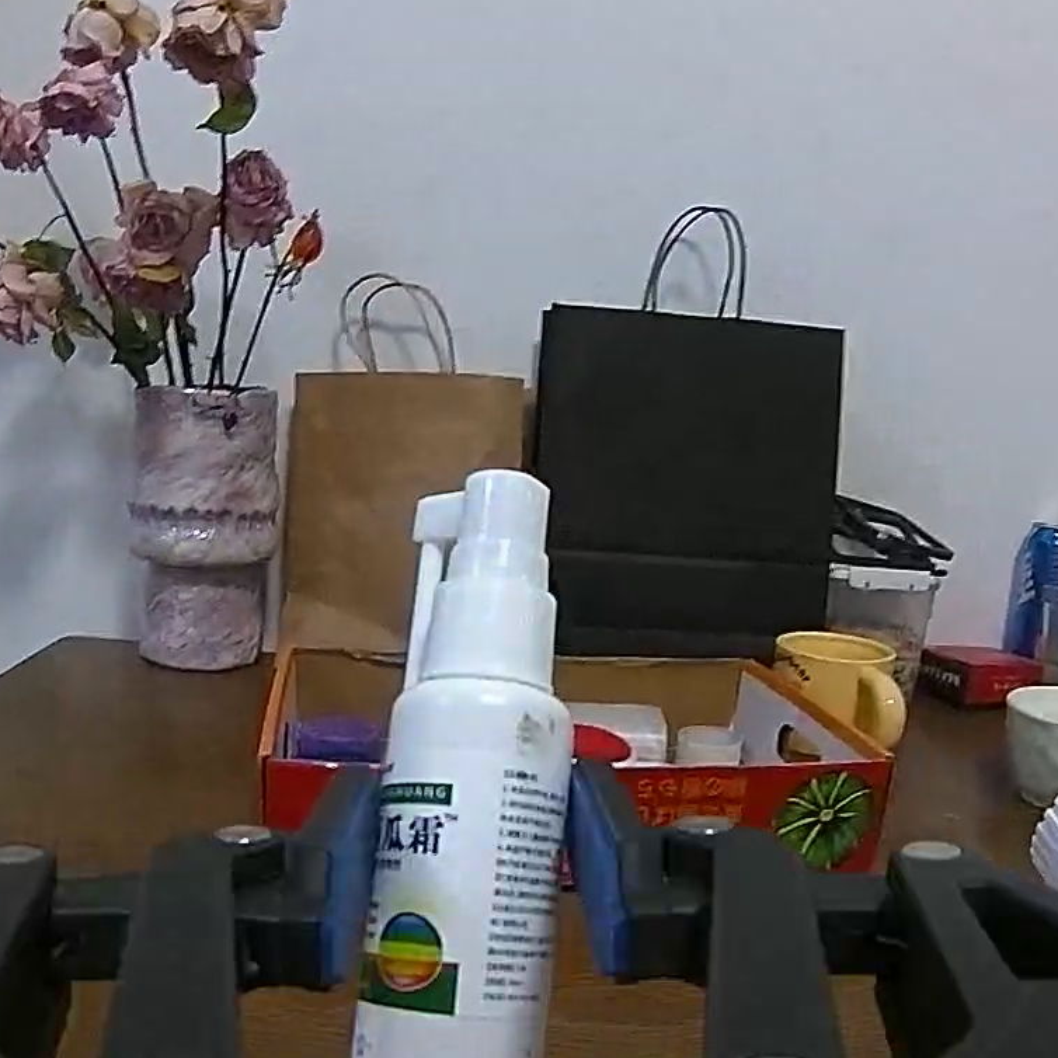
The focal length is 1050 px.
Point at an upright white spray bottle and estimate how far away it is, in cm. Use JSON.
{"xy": [469, 828], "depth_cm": 13.1}
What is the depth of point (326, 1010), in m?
0.381
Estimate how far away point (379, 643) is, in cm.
88.6
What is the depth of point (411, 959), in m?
0.124
